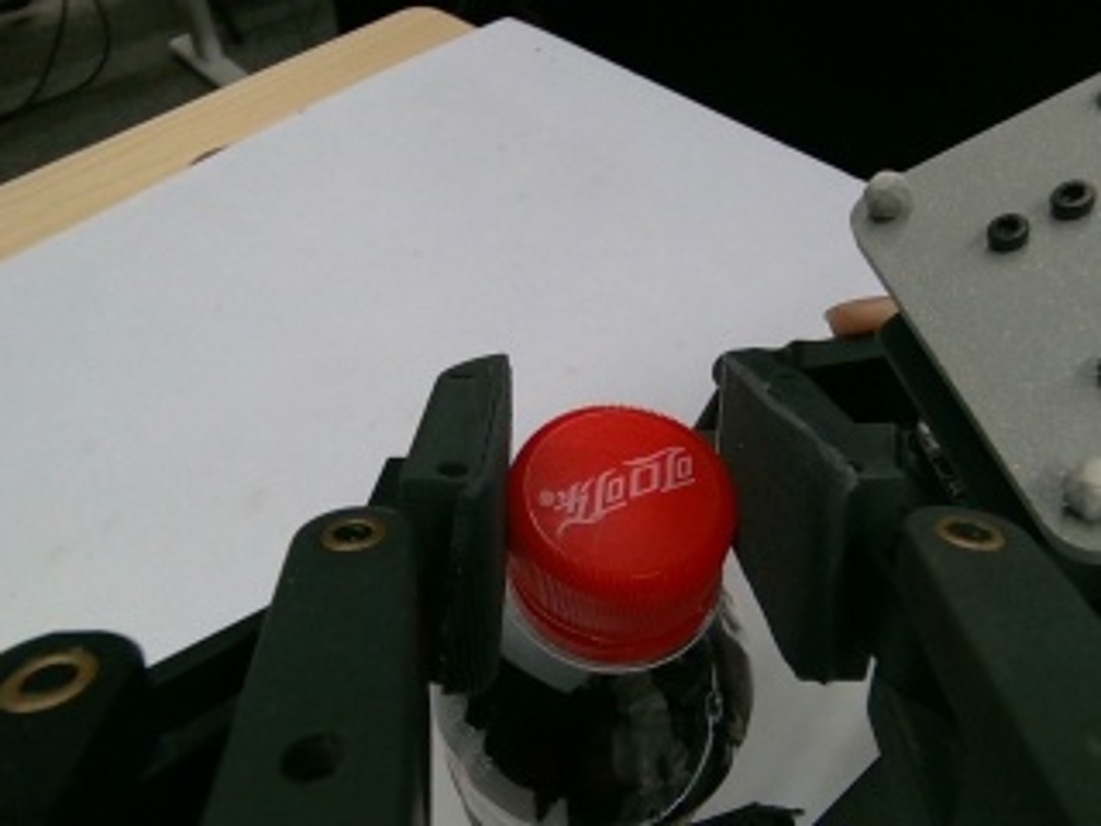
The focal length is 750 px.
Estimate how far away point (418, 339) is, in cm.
36.8
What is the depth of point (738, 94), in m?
0.813
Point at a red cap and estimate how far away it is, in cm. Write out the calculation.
Position in the image: (621, 504)
Endpoints: (510, 535), (731, 535)
Span in pixels = 731 - 510 = 221 px
Real span ≈ 2.8 cm
Distance from the camera = focal length * real span / span in pixels = 750 * 2.8 / 221 = 9.5 cm
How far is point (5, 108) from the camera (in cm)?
140.1
